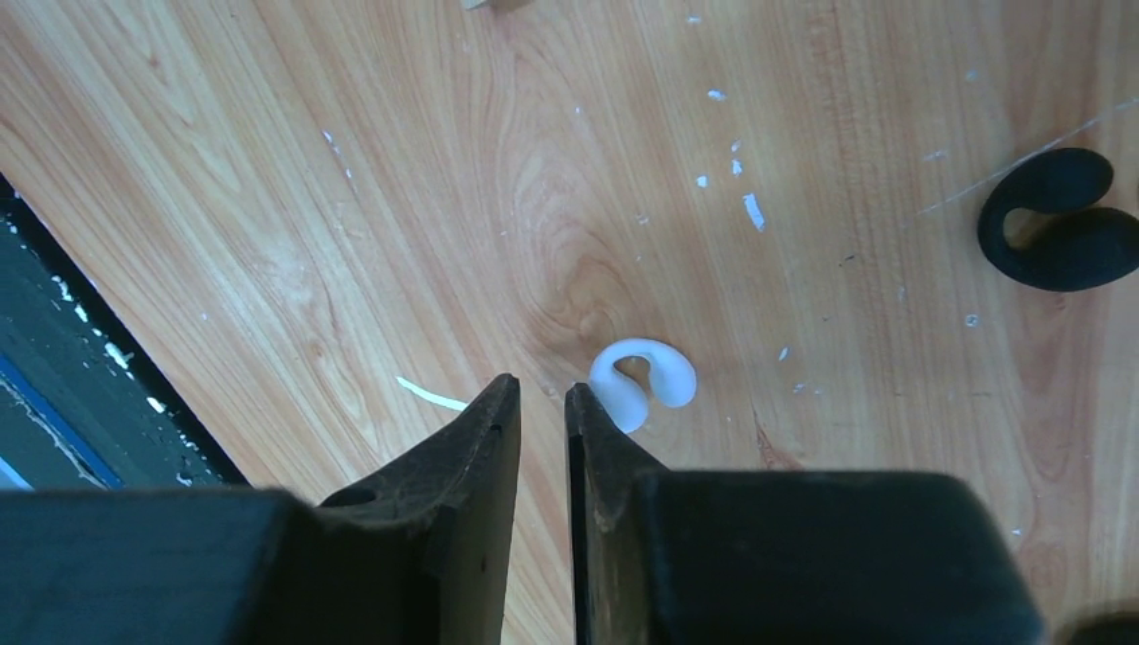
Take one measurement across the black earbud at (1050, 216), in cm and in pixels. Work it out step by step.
Physical size ~ 2.7 cm
Endpoints: (1023, 162), (1087, 289)
Size in the image = sqrt((1087 - 1023)**2 + (289 - 162)**2) = 142 px
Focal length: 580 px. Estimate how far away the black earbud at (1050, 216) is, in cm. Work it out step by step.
Distance = focal length * physical size / size in the image = 580 * 2.7 / 142 = 11.0 cm
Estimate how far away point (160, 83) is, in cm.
14.7
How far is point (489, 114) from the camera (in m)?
0.130
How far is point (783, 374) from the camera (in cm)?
14.5
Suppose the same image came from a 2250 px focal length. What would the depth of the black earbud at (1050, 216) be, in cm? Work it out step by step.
Distance = focal length * physical size / size in the image = 2250 * 2.7 / 142 = 42.8 cm
